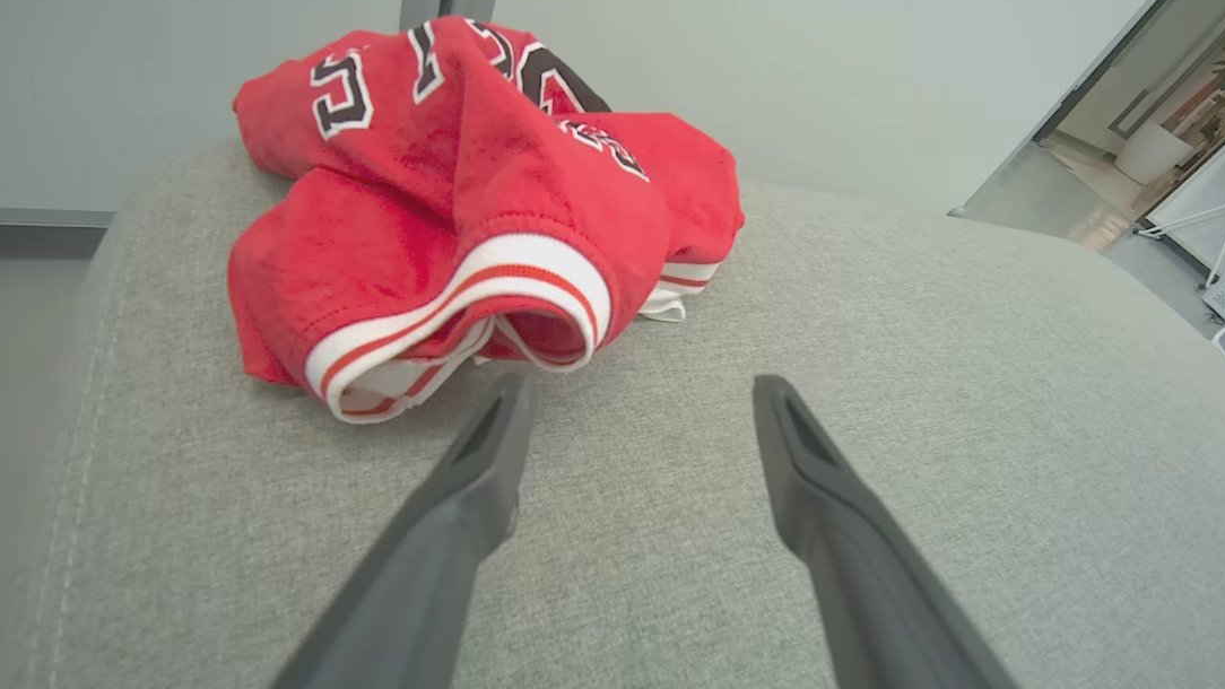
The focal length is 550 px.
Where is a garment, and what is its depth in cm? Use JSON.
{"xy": [501, 217], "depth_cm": 14.0}
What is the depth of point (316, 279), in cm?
15.9
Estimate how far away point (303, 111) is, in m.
0.184
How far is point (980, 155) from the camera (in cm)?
97.0
